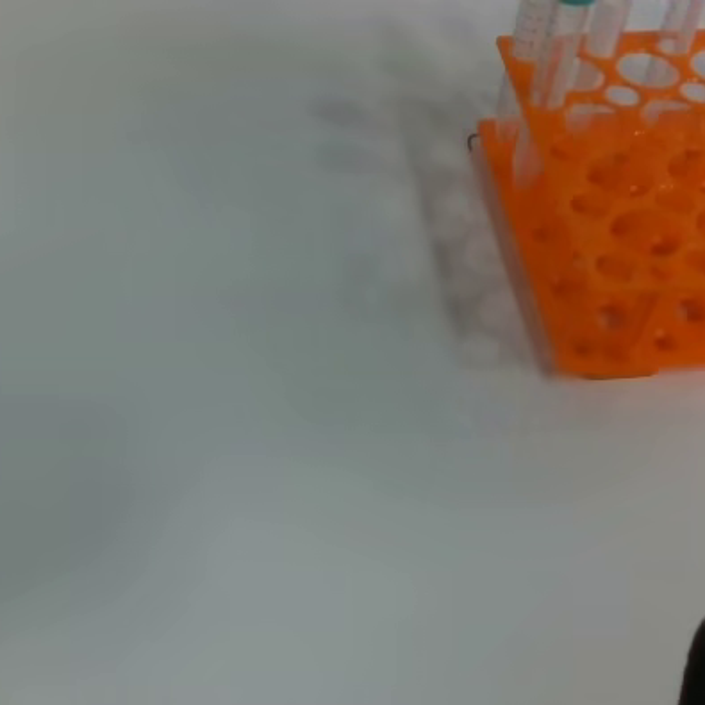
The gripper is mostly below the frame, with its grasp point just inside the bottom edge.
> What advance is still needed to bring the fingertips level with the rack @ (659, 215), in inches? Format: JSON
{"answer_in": 11.2}
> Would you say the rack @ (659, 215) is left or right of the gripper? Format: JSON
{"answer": "right"}
